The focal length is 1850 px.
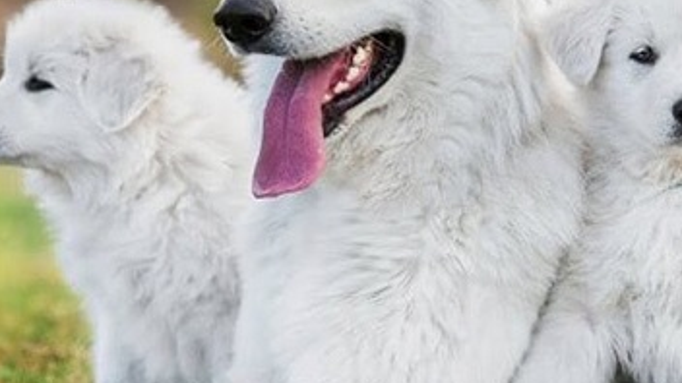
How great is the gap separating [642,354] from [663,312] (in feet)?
0.43

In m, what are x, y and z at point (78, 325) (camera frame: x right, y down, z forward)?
(-1.28, 0.66, 9.14)

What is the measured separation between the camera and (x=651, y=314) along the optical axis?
4.90 m

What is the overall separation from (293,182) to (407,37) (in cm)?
50

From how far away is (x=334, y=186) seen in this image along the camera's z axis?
513 cm

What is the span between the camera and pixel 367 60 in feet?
16.6

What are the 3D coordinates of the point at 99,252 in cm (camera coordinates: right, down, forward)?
(-78, 20, 604)

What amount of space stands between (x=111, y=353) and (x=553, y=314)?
1620mm

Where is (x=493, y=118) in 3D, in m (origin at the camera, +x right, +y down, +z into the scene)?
(0.42, -0.20, 5.08)

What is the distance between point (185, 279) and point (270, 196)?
0.85m

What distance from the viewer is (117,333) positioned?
5.94m

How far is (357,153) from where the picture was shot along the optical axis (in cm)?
507

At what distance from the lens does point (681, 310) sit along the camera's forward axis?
16.0 feet

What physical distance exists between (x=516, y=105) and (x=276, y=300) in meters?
0.86

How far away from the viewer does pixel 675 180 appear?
5.02m

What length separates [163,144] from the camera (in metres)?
6.09

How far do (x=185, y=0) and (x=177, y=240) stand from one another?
17082mm

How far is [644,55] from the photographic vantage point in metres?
5.05
